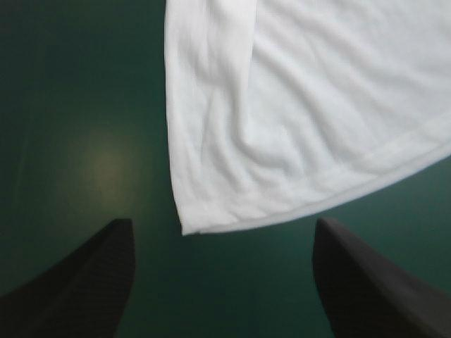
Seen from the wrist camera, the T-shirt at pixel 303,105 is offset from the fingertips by 6 centimeters to the right.
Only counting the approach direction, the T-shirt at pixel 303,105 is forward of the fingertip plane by 15 centimeters.
